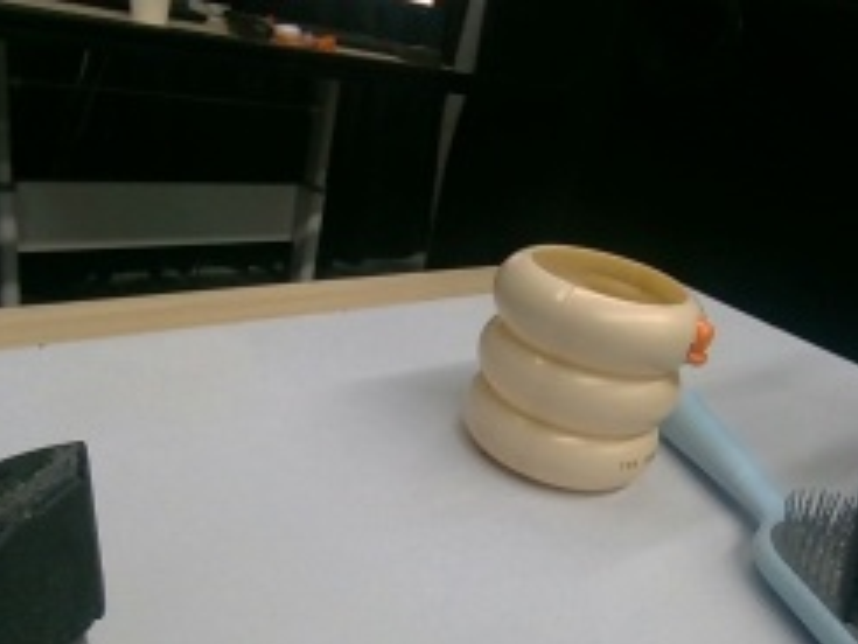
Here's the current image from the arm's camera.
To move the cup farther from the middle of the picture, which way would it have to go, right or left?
right
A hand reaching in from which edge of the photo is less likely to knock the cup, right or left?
left
